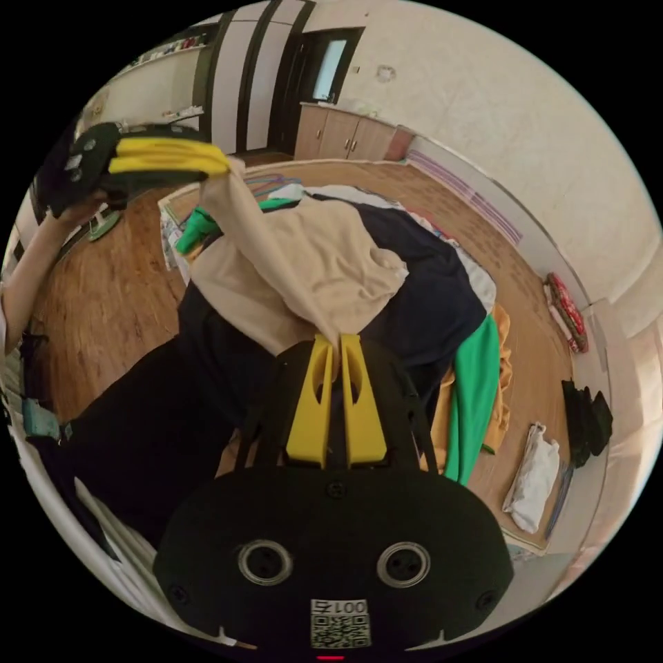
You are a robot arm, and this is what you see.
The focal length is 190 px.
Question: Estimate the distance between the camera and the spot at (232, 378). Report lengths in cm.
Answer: 19.6

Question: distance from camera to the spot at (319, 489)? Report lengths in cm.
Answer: 4.4

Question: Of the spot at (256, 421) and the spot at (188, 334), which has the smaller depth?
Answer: spot at (256, 421)

